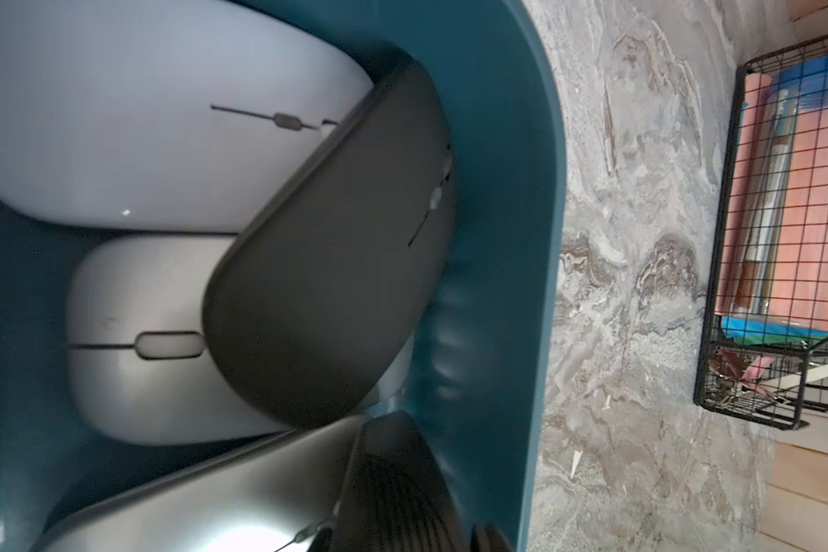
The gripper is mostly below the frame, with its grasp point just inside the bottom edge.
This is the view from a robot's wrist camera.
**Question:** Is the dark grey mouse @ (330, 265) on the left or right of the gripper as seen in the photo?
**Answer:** left

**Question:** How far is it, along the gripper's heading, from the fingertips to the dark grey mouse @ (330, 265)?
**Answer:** ~1.0 in

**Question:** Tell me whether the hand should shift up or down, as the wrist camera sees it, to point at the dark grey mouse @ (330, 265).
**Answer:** up

